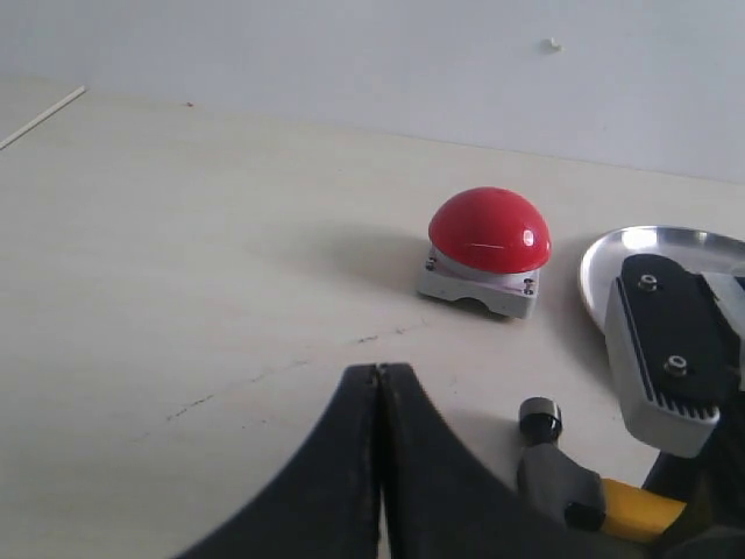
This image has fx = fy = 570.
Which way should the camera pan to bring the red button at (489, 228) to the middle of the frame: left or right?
right
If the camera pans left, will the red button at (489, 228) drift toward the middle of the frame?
no
